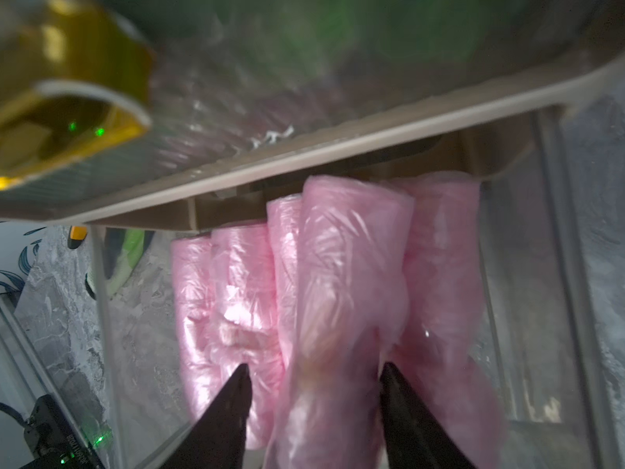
Query: Tell me the up/down offset of the pink roll near (356, 215) relative to the end effector's line of sight in the wrist image. Use centimeters.
Result: 5.2 centimeters up
Query: Do I correct left or right to get aligned with the pink roll near (356, 215)?
Result: Right
Query: Relative to where the hand is now, is the bottom drawer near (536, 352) left or right?
Result: Right
Query: Going 14 centimeters along the direction the fingers point: short of the bottom drawer still? Answer yes or no.
Result: No
